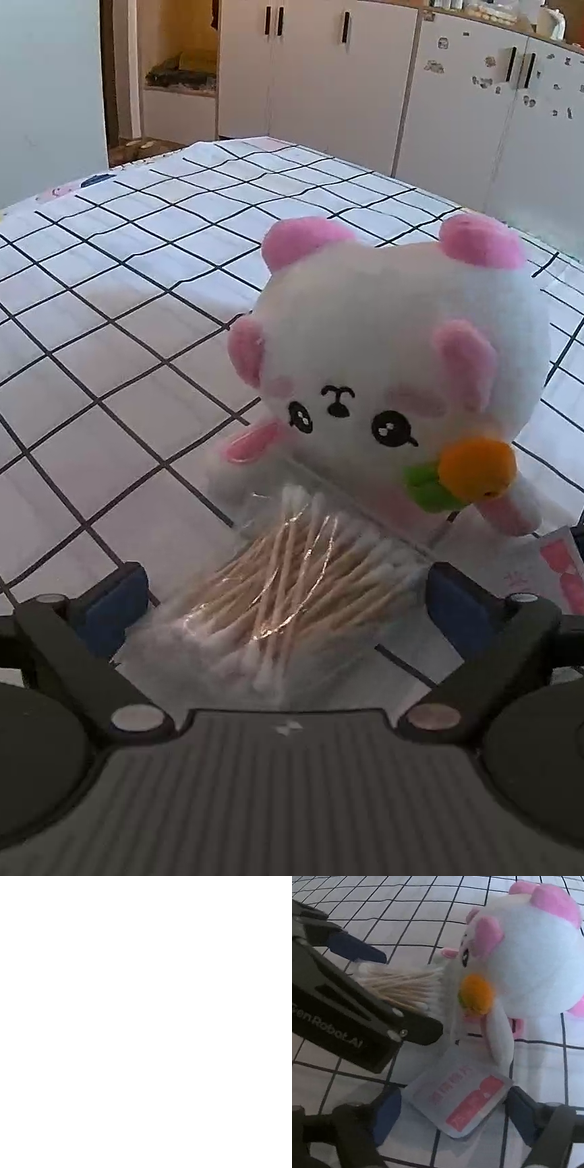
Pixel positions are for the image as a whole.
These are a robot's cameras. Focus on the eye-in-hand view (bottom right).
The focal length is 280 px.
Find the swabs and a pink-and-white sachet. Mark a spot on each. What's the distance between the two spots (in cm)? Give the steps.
Swabs: at (402, 985), depth ~ 19.4 cm
Pink-and-white sachet: at (466, 1102), depth ~ 15.4 cm
Difference across the image ~ 8.4 cm
Depth difference = 19.4 - 15.4 = 4.0 cm
Straight-line distance = sqrt(difference across the image**2 + depth difference**2) = sqrt(8.4**2 + 4.0**2) = 9.3 cm
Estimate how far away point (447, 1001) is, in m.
0.191
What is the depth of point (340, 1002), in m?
0.107
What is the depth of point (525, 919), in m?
0.139
